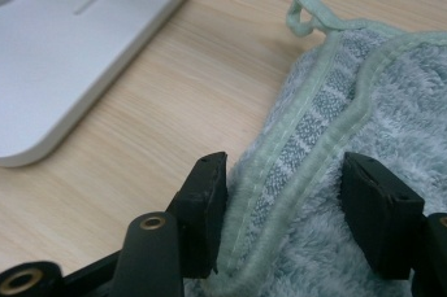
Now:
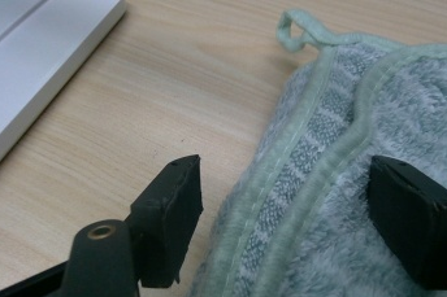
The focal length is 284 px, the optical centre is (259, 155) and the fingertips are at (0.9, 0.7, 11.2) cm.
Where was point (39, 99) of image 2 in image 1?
[108, 73]
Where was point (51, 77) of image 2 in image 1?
[119, 53]
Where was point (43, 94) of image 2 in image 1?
[111, 68]
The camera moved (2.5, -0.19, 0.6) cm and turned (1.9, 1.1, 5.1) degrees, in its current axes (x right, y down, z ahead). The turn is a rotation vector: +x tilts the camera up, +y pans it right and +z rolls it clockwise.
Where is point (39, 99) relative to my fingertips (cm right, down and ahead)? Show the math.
In image 1: (108, 73)
Lens distortion: small
With the camera's turn undone = (108, 73) rotated by (-1.9, -1.1, -5.1) degrees = (96, 96)
Shift in x = 96 - 39 = 57 px
Pixels from centre = 96 - 259 = -163 px
Depth = (focal length · move right - pixels from centre · move ahead) / shift = (284 · 2.5 - (-163) · 0.6) / 57 = (710 - (-97.8)) / 57 = 807.8 / 57 = 14.2 cm
Right of the camera = (x - centre x) · depth / focal length = (39 - 259) · 14.2 / 284 = -11.0 cm
Down from the camera = (y - centre y) · depth / focal length = (99 - 155) · 14.2 / 284 = -2.8 cm
Offset = (right, down, depth) - fingertips = (-11.0, -2.8, 14.2) - (0.9, 0.7, 11.2) = (-11.9, -3.5, 3.0) cm
Between the fingers? no
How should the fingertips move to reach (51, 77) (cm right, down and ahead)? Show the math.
In image 1: (119, 53)
Lens distortion: small
With the camera's turn undone = (119, 53) rotated by (-1.9, -1.1, -5.1) degrees = (106, 76)
Shift in x = 106 - 51 = 55 px
Pixels from centre = 106 - 259 = -153 px
Depth = (focal length · move right - pixels from centre · move ahead) / shift = (284 · 2.5 - (-153) · 0.6) / 55 = (710 - (-91.8)) / 55 = 801.8 / 55 = 14.6 cm
Right of the camera = (x - centre x) · depth / focal length = (51 - 259) · 14.6 / 284 = -10.7 cm
Down from the camera = (y - centre y) · depth / focal length = (77 - 155) · 14.6 / 284 = -4.0 cm
Offset = (right, down, depth) - fingertips = (-10.7, -4.0, 14.6) - (0.9, 0.7, 11.2) = (-11.6, -4.7, 3.4) cm
Between the fingers? no
